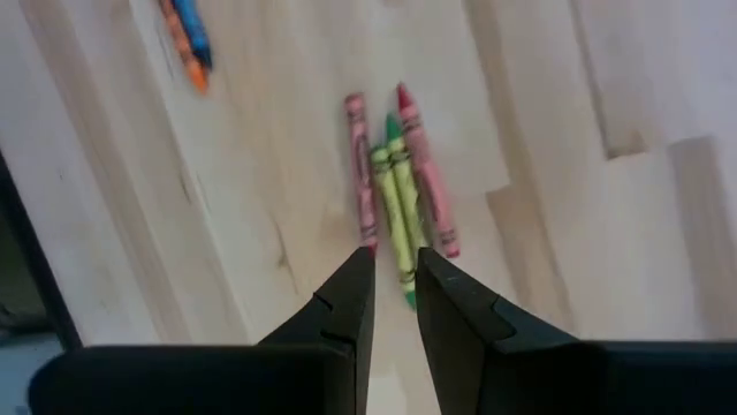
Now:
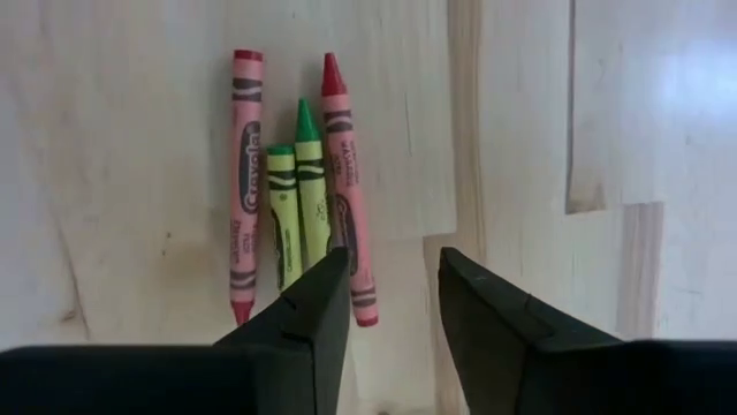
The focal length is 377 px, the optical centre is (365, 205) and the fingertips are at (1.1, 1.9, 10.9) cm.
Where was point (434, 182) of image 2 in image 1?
[486, 152]
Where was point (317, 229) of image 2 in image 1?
[408, 193]
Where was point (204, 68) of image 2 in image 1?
[331, 110]
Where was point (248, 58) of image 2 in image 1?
[352, 99]
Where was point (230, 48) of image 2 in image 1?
[343, 96]
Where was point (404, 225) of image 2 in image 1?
[469, 184]
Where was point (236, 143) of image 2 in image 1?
[353, 149]
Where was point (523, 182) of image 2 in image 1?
[560, 140]
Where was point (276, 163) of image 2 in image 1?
[377, 156]
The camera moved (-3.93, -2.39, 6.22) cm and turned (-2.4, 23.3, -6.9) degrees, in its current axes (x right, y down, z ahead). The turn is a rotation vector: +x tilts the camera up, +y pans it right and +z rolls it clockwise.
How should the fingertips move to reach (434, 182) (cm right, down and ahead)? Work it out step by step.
In image 1: (486, 152)
Lens distortion: small
Corrected for the turn = (486, 152) rotated by (2.4, -23.3, 6.9) degrees = (335, 144)
Shift in x = 335 - 434 = -99 px
Pixels from centre = 335 - 365 = -30 px
Depth = (focal length · move right - pixels from centre · move ahead) / shift = (377 · (-3.93) - (-30) · 6.22) / (-99) = (-1481.61 - (-186.6)) / (-99) = -1295.01 / (-99) = 13.1 cm
Right of the camera = (x - centre x) · depth / focal length = (434 - 365) · 13.1 / 377 = 2.4 cm
Down from the camera = (y - centre y) · depth / focal length = (182 - 205) · 13.1 / 377 = -0.8 cm
Offset = (right, down, depth) - fingertips = (2.4, -0.8, 13.1) - (1.1, 1.9, 10.9) = (1.3, -2.7, 2.2) cm
Between the fingers? no
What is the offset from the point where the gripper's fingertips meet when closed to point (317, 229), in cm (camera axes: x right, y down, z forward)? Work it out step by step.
In image 1: (408, 193)
Lens distortion: small
Corrected for the turn = (408, 193) rotated by (2.4, -23.3, 6.9) degrees = (254, 172)
Shift in x = 254 - 317 = -63 px
Pixels from centre = 254 - 365 = -111 px
Depth = (focal length · move right - pixels from centre · move ahead) / shift = (377 · (-3.93) - (-111) · 6.22) / (-63) = (-1481.61 - (-690.42)) / (-63) = -791.19 / (-63) = 12.6 cm
Right of the camera = (x - centre x) · depth / focal length = (317 - 365) · 12.6 / 377 = -1.6 cm
Down from the camera = (y - centre y) · depth / focal length = (229 - 205) · 12.6 / 377 = 0.8 cm
Offset = (right, down, depth) - fingertips = (-1.6, 0.8, 12.6) - (1.1, 1.9, 10.9) = (-2.7, -1.1, 1.7) cm
Between the fingers? no
